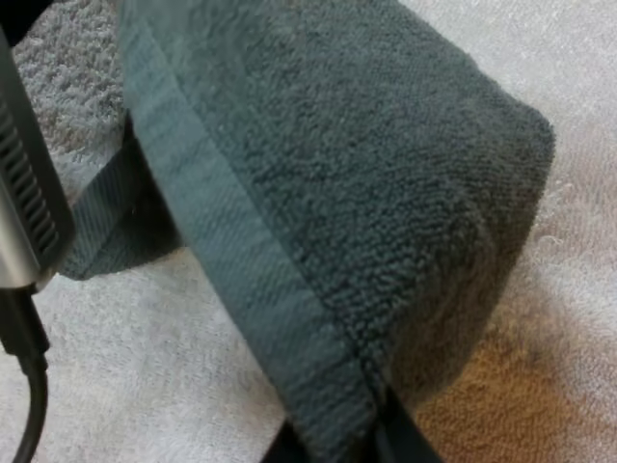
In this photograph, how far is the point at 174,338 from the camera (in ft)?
0.836

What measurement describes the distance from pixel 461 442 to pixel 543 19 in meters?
0.181

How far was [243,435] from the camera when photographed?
25.2 centimetres

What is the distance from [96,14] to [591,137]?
0.219 m

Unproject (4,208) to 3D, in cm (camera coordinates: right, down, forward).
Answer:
(-7.6, -0.8, 14.4)

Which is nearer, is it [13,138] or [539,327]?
[13,138]

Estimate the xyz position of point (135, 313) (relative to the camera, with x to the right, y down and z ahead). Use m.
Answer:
(-0.078, 0.032, 0.256)

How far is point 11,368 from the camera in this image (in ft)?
0.847

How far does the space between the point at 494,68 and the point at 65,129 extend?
187mm

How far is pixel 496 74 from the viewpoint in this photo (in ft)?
0.822

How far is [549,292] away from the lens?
24.6cm

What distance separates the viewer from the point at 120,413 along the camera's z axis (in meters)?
0.255

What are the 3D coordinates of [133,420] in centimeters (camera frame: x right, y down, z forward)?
(-7.8, 7.7, 25.4)

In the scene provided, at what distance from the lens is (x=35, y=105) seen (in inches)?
10.23

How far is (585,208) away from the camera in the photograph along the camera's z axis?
246 mm

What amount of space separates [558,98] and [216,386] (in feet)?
0.621

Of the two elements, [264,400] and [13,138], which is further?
[264,400]

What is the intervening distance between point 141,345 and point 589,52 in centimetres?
22.8

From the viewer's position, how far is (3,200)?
0.143 m

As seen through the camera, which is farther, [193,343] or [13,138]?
[193,343]
